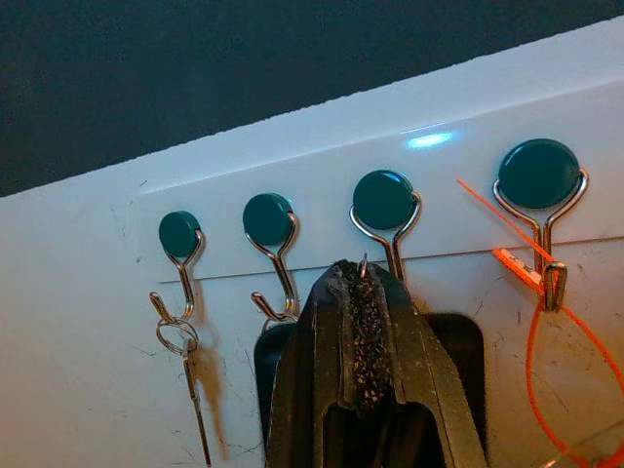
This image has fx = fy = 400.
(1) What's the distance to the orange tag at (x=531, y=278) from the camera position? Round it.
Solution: 10 cm
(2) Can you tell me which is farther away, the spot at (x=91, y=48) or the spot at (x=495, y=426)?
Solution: the spot at (x=91, y=48)
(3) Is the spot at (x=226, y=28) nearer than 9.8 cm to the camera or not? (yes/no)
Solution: no
